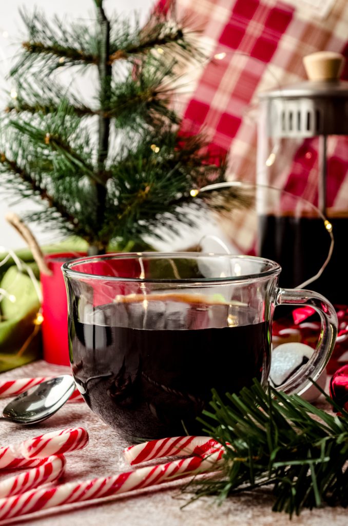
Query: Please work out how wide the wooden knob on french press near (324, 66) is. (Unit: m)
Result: 0.028 metres or so.
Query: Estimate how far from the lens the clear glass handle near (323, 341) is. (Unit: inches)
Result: 18.8 inches, roughly.
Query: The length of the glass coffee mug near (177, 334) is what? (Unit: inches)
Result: 4.9 inches or so.
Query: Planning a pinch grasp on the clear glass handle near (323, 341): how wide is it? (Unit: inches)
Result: Looks like 1.3 inches.
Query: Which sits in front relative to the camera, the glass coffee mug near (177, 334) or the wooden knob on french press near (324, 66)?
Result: The glass coffee mug is nearer the lens.
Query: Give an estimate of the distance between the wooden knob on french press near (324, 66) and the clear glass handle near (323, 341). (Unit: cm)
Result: It's about 28.7 centimetres.
